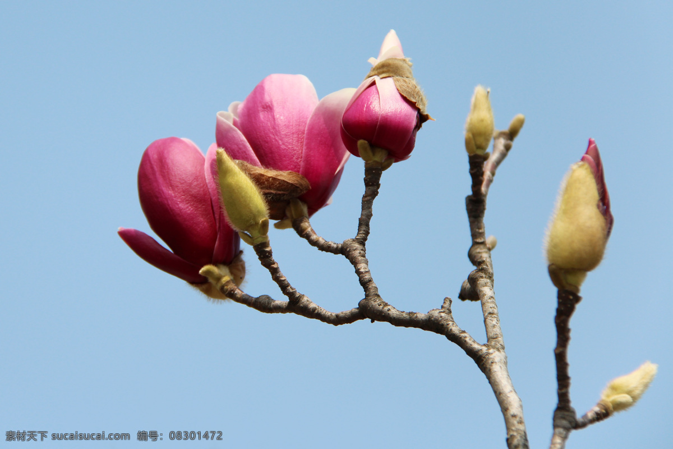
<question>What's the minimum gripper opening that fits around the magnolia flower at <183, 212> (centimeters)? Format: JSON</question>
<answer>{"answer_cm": 4.3}</answer>
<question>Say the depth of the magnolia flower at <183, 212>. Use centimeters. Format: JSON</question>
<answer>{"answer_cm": 36.4}</answer>
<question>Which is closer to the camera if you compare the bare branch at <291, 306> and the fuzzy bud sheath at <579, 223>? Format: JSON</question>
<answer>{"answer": "fuzzy bud sheath"}</answer>
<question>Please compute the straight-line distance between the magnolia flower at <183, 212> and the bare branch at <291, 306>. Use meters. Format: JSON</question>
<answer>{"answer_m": 0.064}</answer>
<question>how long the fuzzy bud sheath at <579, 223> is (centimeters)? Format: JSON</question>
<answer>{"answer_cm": 4.5}</answer>
